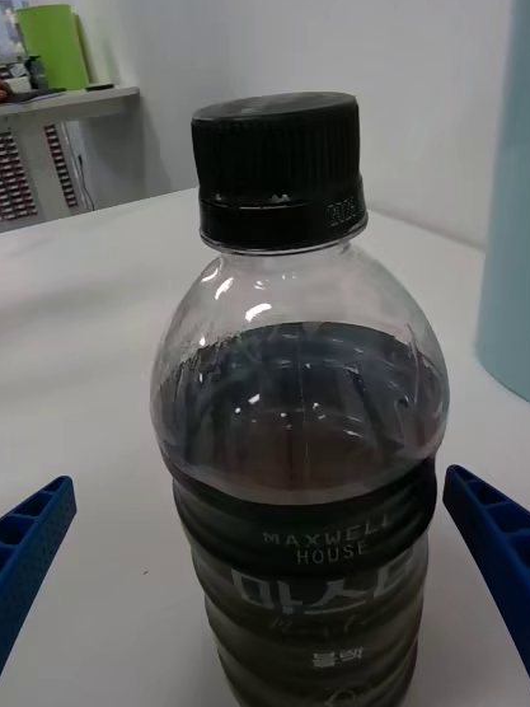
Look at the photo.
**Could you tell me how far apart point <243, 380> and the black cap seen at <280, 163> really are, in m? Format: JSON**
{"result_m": 0.039}

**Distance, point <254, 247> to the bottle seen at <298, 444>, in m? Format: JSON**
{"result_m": 0.036}

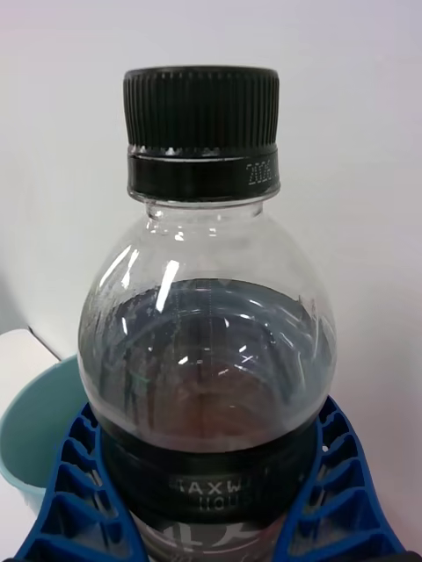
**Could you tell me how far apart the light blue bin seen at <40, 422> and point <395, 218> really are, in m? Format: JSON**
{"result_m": 0.356}

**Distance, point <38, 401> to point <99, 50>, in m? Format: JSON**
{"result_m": 0.319}

